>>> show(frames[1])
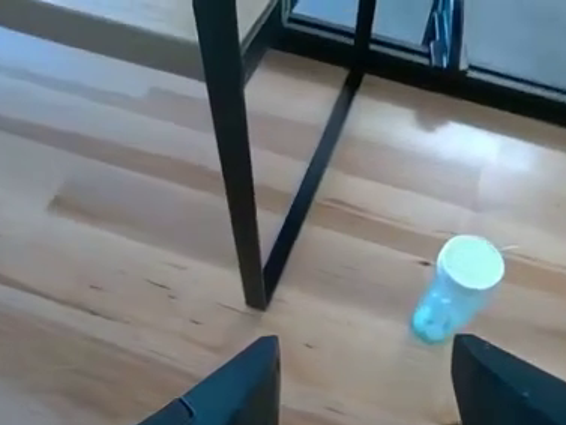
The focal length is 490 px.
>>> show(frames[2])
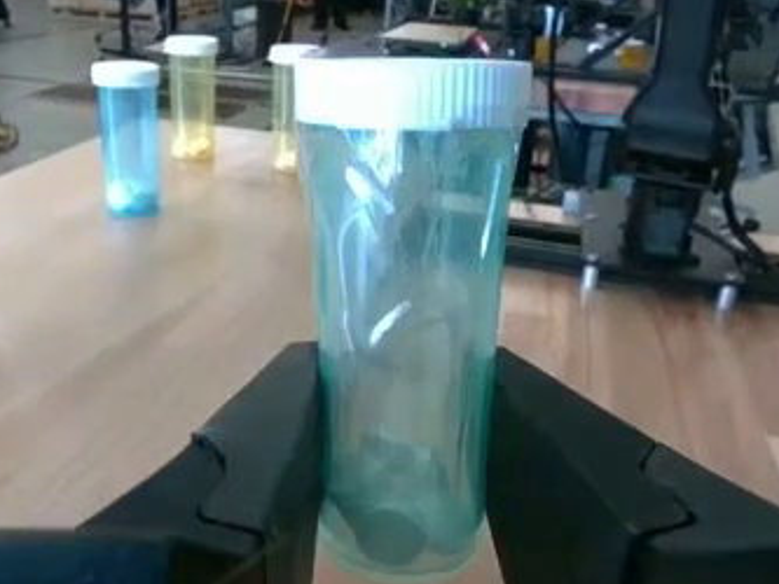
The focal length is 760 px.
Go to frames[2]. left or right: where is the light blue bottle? left
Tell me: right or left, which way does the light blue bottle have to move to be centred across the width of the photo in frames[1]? left
